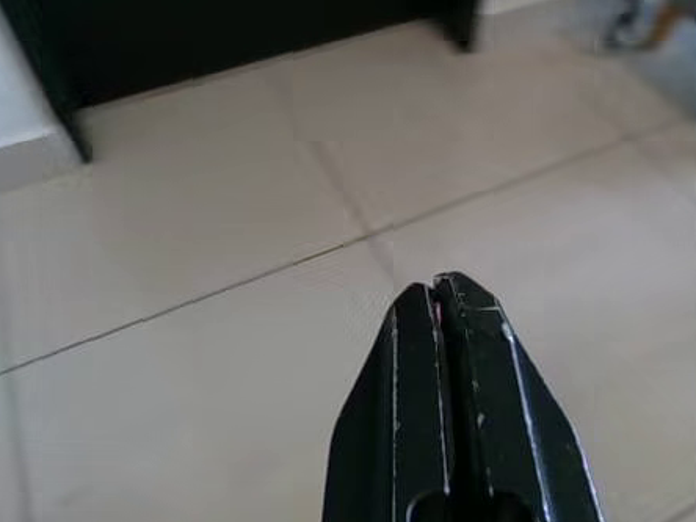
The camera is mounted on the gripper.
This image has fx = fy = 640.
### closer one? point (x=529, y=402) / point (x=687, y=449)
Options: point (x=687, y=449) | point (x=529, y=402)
point (x=529, y=402)

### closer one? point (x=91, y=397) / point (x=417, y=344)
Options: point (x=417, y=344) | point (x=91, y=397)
point (x=417, y=344)

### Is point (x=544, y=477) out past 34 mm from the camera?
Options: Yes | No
Yes

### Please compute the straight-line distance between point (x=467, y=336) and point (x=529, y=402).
12 mm

